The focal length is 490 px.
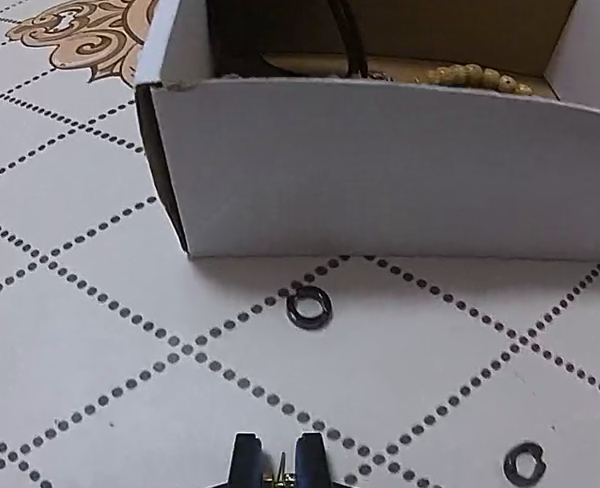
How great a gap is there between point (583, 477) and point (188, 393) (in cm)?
12.5

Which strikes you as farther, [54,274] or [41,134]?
[41,134]

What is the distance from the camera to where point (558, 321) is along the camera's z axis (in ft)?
0.50

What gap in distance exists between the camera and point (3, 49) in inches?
9.16

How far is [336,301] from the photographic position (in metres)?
0.15

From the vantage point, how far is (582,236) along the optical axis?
0.15m

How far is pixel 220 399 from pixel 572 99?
0.21 meters

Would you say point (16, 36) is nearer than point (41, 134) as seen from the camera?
No

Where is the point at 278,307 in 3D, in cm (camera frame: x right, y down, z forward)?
(-0.7, 1.9, 14.8)

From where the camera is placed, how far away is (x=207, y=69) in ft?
0.55

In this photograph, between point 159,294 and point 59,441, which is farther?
point 159,294

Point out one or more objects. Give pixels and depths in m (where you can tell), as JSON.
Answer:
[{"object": "black cord", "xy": [343, 9]}, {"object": "dark ring", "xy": [309, 309]}, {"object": "small gold earring", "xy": [283, 485], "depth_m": 0.118}, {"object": "white cardboard box", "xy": [431, 177], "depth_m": 0.128}]

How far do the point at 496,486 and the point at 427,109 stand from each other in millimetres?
103

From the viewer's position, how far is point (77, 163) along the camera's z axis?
7.08 inches

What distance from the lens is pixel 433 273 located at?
0.16 m

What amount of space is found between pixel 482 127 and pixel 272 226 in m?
0.07

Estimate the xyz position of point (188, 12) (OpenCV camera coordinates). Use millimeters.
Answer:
(-31, -69, 131)

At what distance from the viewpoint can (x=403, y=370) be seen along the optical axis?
13.9 centimetres
